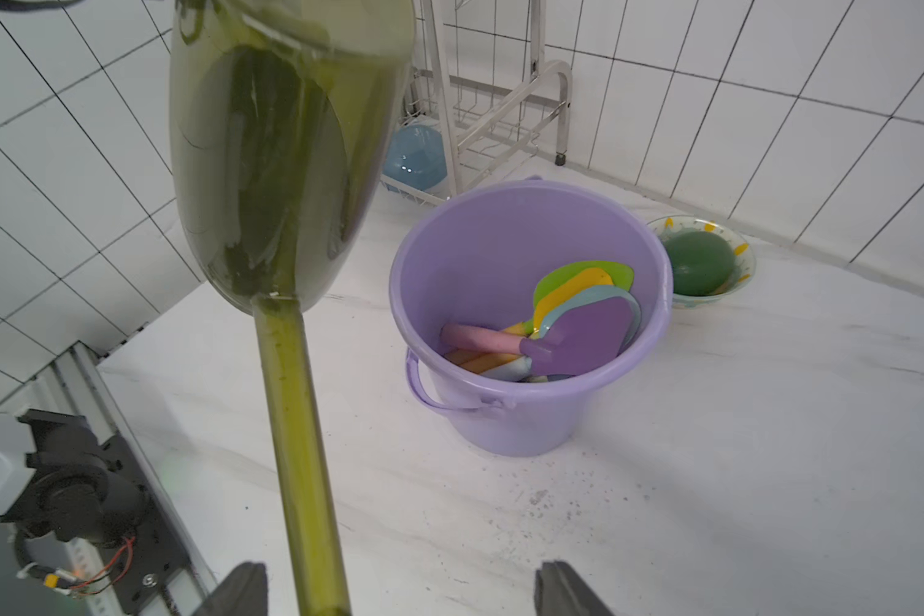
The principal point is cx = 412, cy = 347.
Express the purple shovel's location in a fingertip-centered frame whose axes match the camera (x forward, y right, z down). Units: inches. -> (10.0, 6.0, -2.1)
